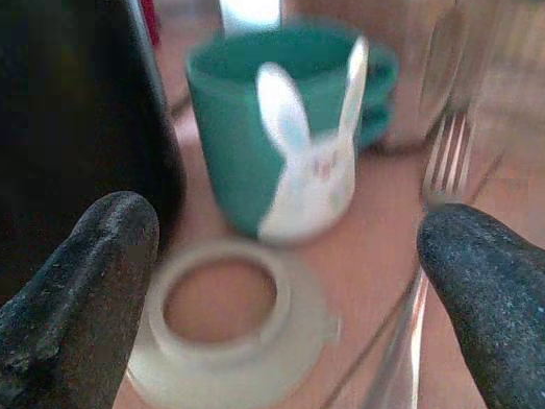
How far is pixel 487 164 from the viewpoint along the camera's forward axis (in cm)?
25.9

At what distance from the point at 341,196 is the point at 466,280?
0.403ft

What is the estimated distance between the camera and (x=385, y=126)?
23.3cm

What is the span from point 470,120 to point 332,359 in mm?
184

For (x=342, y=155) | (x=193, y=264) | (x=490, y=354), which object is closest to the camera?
(x=490, y=354)

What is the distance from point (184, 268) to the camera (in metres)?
0.20

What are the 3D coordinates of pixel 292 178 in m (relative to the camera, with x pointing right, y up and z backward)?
(0.008, 0.011, -0.178)

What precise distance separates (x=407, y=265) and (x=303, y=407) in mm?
85

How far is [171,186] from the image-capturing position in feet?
0.70

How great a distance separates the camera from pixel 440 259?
0.295 feet

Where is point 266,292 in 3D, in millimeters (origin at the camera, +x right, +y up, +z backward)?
(-3, -41, -196)

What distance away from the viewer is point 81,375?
63 millimetres

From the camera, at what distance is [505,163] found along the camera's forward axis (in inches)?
10.19

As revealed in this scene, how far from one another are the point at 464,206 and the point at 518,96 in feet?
0.63

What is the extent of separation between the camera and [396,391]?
16.2cm

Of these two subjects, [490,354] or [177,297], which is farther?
[177,297]

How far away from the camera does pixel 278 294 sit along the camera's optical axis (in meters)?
0.19

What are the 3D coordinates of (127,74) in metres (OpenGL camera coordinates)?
(-0.063, 0.057, -0.179)

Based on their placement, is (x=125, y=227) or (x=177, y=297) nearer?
(x=125, y=227)

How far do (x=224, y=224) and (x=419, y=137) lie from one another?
0.430 ft

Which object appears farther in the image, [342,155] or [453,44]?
[453,44]

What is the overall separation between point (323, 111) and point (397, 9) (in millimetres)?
87

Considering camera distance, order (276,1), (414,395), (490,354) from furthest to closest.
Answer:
(276,1) > (414,395) > (490,354)
